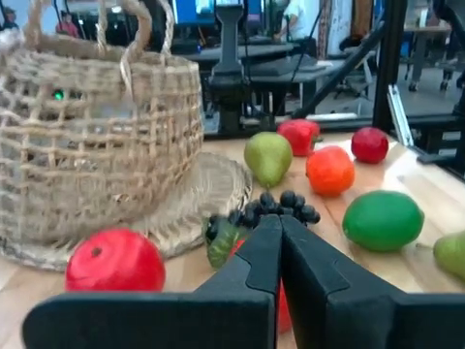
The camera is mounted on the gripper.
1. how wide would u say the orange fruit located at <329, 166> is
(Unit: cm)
6.3 centimetres
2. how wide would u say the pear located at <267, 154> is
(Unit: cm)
7.4 centimetres
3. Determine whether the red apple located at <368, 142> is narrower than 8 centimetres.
yes
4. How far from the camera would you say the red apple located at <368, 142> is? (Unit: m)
0.557 metres
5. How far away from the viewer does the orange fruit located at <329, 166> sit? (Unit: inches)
17.2 inches
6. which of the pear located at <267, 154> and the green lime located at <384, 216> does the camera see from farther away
the pear
